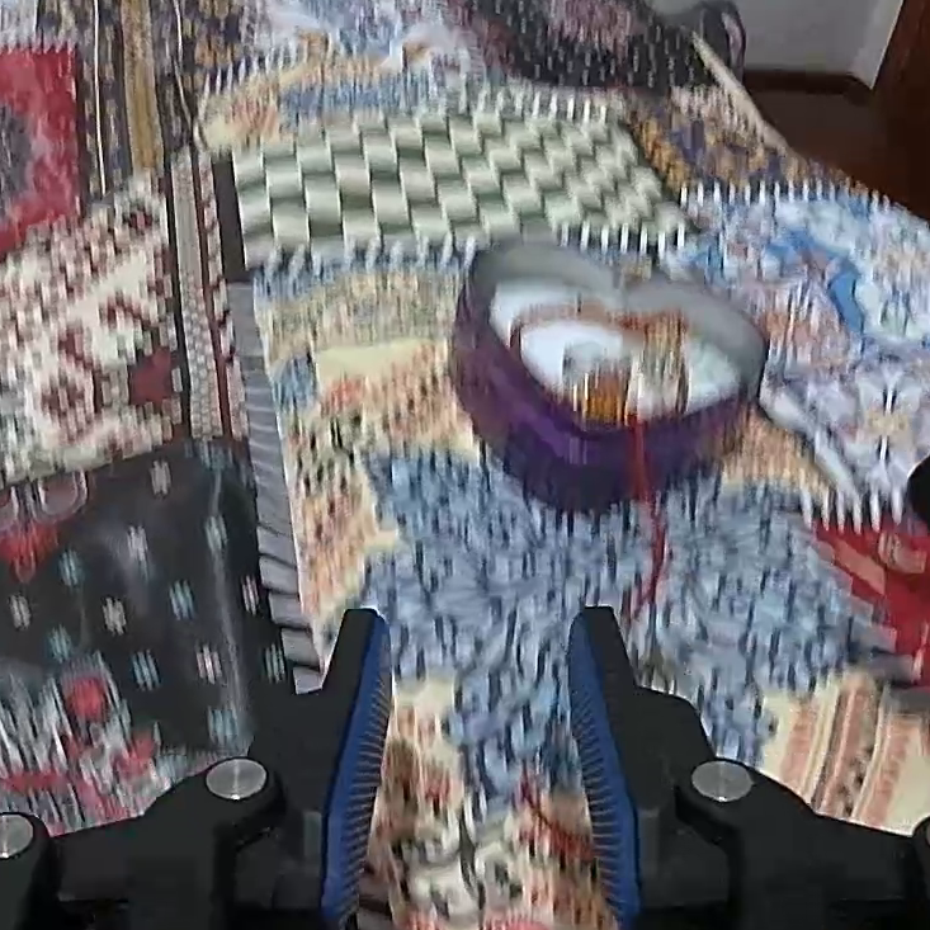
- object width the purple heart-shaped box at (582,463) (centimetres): 8.9
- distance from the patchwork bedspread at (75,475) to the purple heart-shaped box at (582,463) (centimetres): 14.9
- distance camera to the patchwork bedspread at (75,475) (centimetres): 21.1
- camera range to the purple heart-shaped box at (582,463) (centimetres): 20.1
